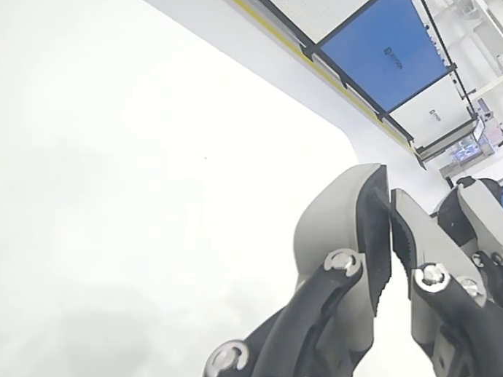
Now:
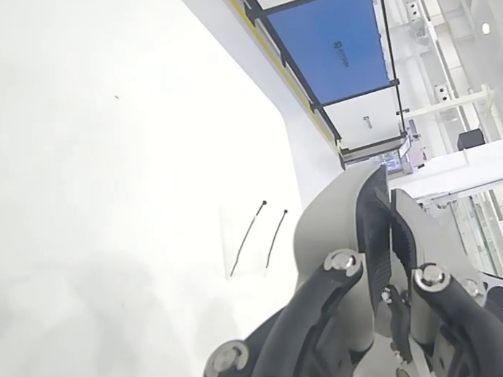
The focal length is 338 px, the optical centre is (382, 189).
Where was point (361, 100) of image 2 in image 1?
[424, 96]
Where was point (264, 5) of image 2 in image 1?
[315, 39]
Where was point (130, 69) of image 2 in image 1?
[211, 137]
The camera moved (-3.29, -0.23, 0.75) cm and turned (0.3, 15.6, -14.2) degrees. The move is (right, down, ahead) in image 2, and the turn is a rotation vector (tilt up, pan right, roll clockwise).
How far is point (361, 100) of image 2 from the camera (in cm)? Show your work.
Match in image 1: (424, 96)
Lens distortion: small
Corrected for the turn = (424, 96) rotated by (-0.3, -15.6, 14.2) degrees = (354, 100)
Shift in x = 354 - 361 = -7 px, too small to triangulate
Depth by eye ~ 368.0 cm
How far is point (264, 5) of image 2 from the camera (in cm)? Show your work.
Match in image 1: (315, 39)
Lens distortion: small
Corrected for the turn = (315, 39) rotated by (-0.3, -15.6, 14.2) degrees = (256, 4)
Shift in x = 256 - 264 = -8 px, too small to triangulate
Depth by eye ~ 236.7 cm
